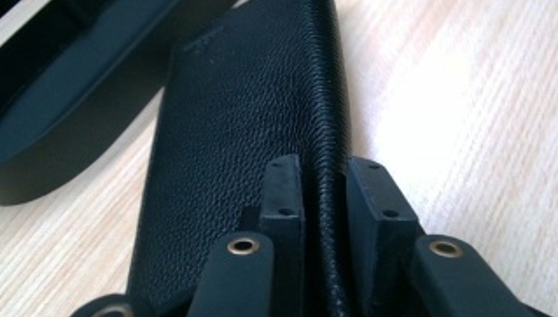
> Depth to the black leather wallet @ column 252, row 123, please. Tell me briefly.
That's 15.1 centimetres.
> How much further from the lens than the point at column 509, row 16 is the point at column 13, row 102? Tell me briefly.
I'd say 14.1 centimetres.
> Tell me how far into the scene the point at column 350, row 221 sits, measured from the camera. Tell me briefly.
Estimated at 9.3 centimetres.
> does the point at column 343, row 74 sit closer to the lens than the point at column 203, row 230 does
No.
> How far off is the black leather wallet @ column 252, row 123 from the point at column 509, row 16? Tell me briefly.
My estimate is 11.6 centimetres.
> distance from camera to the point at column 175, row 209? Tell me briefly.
Around 14.1 centimetres.
